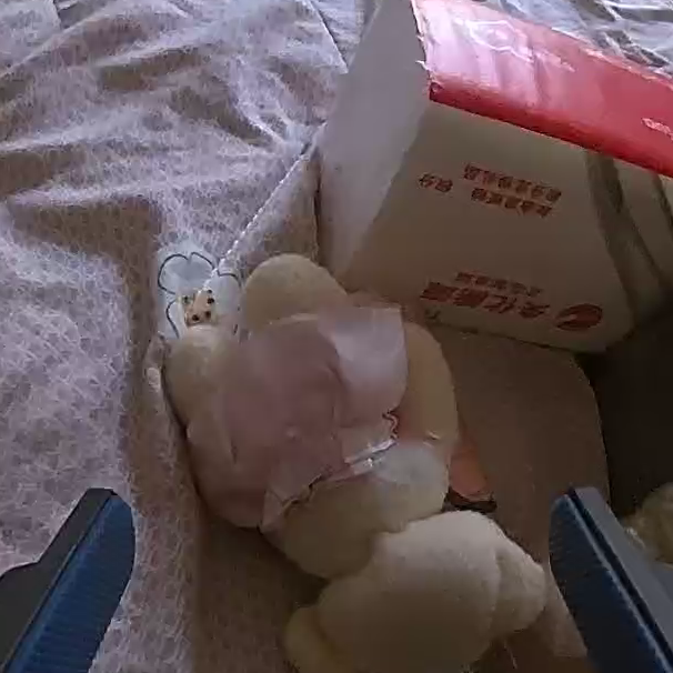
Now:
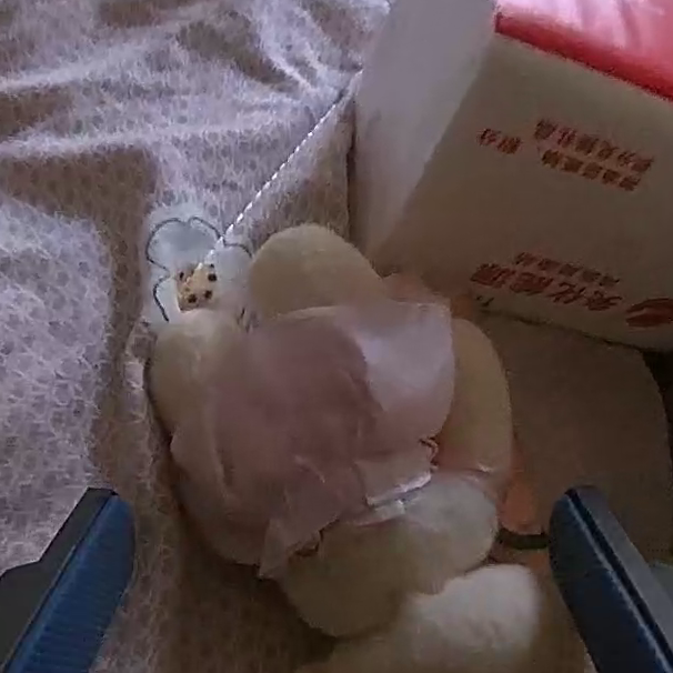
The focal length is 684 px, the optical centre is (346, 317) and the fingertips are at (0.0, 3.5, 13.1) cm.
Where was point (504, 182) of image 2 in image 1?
[442, 215]
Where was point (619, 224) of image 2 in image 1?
[539, 245]
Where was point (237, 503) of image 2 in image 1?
[242, 472]
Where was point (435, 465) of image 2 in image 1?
[396, 433]
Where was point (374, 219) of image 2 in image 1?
[340, 248]
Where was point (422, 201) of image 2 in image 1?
[378, 234]
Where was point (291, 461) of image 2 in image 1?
[284, 435]
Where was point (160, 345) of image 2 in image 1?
[174, 354]
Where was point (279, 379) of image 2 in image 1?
[271, 373]
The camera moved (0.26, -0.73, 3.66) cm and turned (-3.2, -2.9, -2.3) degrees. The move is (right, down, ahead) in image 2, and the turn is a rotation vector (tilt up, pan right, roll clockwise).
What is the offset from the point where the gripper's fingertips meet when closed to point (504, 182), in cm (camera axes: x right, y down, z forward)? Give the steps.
In image 1: (442, 215)
Lens distortion: too large to triangulate
Depth by eye ≈ 13.8 cm
Right of the camera = (x − centre x) × depth / focal length = (504 − 346) × 13.8 / 684 = 3.2 cm
Down from the camera = (y − centre y) × depth / focal length = (182 − 317) × 13.8 / 684 = -2.7 cm
From the fingertips = (right, down, depth) − fingertips = (3.2, -2.7, 13.8) − (0.0, 3.5, 13.1) = (3.2, -6.2, 0.7) cm
Between the fingers? no
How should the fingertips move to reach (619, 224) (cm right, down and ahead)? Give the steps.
In image 1: (539, 245)
Lens distortion: too large to triangulate
Depth by eye ≈ 14.6 cm
Right of the camera ≈ 6.2 cm
Down from the camera ≈ -2.1 cm
From the fingertips = (right, down, depth) − fingertips = (6.2, -2.1, 14.6) − (0.0, 3.5, 13.1) = (6.2, -5.6, 1.5) cm
Between the fingers? no
